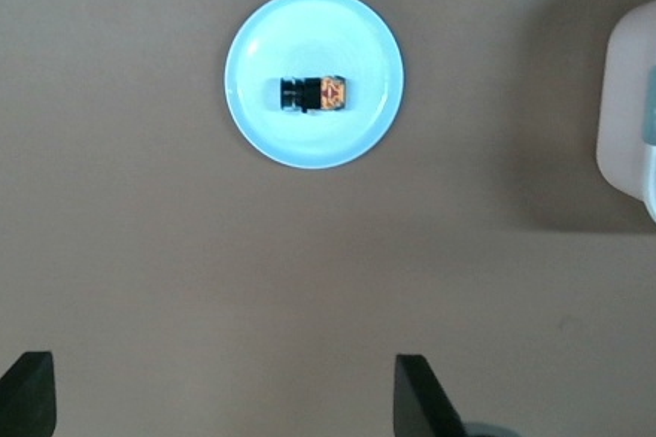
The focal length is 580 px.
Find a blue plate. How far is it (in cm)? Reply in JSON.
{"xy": [307, 33], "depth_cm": 60.7}
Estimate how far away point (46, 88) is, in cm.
63.6
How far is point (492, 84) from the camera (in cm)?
61.3
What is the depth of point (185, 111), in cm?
63.3
